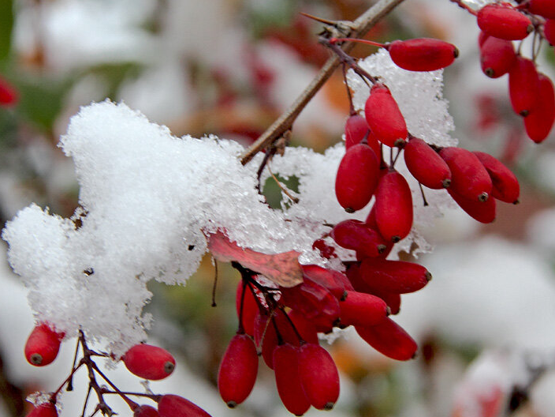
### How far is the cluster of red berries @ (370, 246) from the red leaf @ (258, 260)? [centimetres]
1.9 centimetres

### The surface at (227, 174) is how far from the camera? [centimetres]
13.5 centimetres

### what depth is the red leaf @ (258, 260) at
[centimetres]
12.4 centimetres

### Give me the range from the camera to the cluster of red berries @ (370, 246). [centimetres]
13.6 centimetres

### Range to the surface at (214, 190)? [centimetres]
13.3 centimetres

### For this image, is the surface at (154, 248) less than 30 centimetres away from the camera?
yes

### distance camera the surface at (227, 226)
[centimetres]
13.2 centimetres

